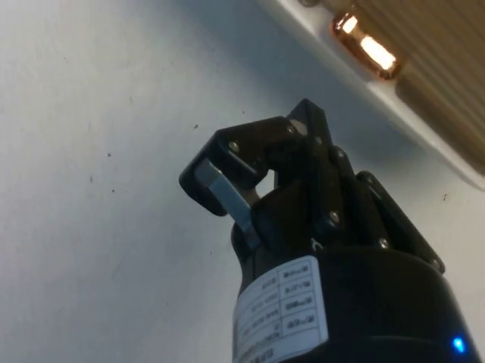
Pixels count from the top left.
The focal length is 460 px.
Prompt: For this image, determine the depth of the copper handle. Give it in centimeters. Round it.
Response: ~24 centimeters

Prompt: How long is the copper handle at its longest point in centimeters? Round it.
Response: ~5 centimeters

